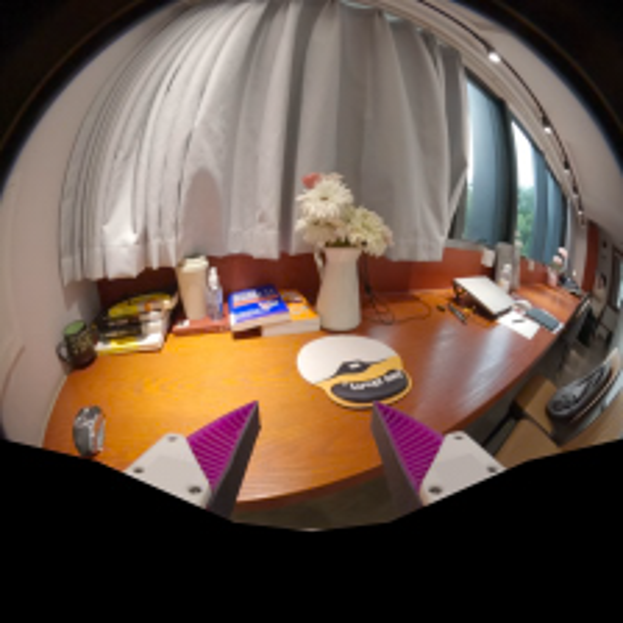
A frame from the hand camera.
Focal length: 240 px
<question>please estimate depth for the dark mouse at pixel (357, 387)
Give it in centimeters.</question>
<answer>40.9 cm</answer>
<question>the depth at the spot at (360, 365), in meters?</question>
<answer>0.498 m</answer>
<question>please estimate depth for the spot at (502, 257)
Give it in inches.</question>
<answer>39.9 in</answer>
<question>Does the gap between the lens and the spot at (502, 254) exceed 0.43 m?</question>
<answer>yes</answer>
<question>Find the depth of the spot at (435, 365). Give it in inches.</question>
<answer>19.8 in</answer>
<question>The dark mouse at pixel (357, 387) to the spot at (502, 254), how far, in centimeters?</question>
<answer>122.5 cm</answer>
